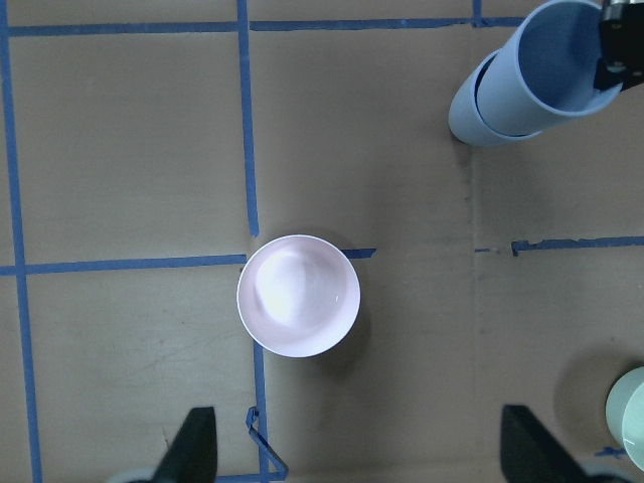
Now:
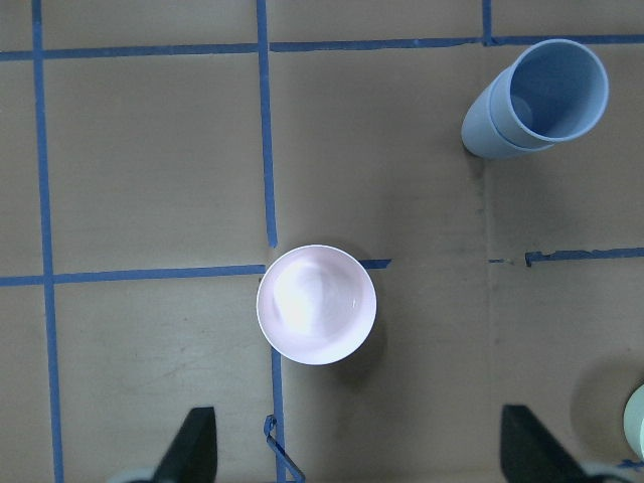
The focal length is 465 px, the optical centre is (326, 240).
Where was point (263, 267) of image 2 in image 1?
[244, 256]
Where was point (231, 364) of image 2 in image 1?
[212, 356]
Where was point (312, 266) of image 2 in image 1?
[295, 256]
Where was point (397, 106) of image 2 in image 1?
[383, 90]
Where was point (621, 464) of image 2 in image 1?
[602, 451]
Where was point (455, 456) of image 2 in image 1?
[439, 445]
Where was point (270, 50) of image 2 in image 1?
[250, 30]
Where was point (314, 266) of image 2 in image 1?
[297, 256]
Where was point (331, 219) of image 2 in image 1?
[314, 208]
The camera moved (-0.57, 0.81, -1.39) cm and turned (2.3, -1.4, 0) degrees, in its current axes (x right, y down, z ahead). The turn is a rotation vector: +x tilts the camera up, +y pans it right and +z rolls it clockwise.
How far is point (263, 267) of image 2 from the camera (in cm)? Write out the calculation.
Same point in image 1: (244, 256)
Lens distortion: small
Without the rotation = (244, 256) rotated by (-2.3, 1.4, 0) degrees = (256, 275)
Parallax in y = 275 − 267 = 8 px, too small to triangulate
Estimated depth ≈ 50.3 cm
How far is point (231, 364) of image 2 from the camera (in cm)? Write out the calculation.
Same point in image 1: (212, 356)
Lens distortion: small
Without the rotation = (212, 356) rotated by (-2.3, 1.4, 0) degrees = (223, 375)
Parallax in y = 375 − 364 = 11 px
Pixels from centre = 375 − 240 = 135 px
Depth = (focal length × move down − pixels from centre × move ahead) ÷ parallax = (465 × 0.81 − 135 × (-1.39)) ÷ 11 = (376.65 − (-187.65)) ÷ 11 = 564.3 ÷ 11 = 51.3 cm
